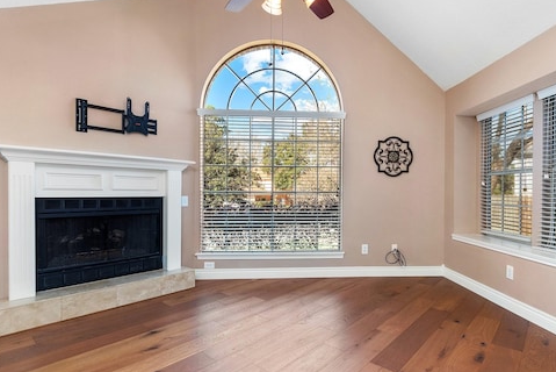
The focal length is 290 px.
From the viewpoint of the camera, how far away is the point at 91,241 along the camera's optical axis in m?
3.15

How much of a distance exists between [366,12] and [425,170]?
2105 millimetres

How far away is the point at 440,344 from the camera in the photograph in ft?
6.52

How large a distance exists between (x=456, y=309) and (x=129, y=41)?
4285 millimetres

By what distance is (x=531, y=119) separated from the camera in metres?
2.75

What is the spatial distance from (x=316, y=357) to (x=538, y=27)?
10.4ft

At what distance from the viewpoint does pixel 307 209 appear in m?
3.75

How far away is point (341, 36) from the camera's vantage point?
374cm

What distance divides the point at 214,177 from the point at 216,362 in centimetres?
229

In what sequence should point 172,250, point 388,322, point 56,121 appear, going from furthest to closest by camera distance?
point 172,250, point 56,121, point 388,322

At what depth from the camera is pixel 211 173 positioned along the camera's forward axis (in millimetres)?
3781

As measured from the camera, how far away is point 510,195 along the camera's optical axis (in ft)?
9.88

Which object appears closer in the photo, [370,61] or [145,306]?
[145,306]

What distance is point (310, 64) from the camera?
3.85 meters

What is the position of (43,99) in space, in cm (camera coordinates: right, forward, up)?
(-203, 282, 75)

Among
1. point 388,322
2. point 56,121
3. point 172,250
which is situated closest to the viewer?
point 388,322

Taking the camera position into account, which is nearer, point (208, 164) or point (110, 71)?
point (110, 71)

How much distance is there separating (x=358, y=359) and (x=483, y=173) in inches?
114

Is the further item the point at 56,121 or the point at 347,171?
the point at 347,171

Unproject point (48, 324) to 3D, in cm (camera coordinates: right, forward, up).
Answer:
(-187, 257, -115)

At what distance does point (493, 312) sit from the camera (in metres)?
2.51

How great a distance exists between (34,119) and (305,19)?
3.05 metres

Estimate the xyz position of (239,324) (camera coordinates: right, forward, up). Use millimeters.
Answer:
(-304, 2420, -1158)
